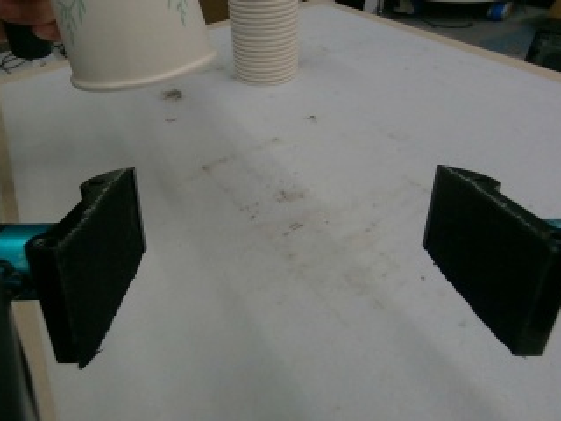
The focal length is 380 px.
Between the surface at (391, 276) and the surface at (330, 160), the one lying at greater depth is the surface at (330, 160).
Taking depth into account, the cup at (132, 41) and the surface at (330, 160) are 0.192 meters apart.
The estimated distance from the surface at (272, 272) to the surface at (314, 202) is 0.068 meters.
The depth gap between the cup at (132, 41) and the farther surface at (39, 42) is 0.069 meters.
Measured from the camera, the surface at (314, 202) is 0.271 meters away.
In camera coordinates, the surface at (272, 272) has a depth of 0.226 meters.
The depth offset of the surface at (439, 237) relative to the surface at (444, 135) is -0.221 meters.
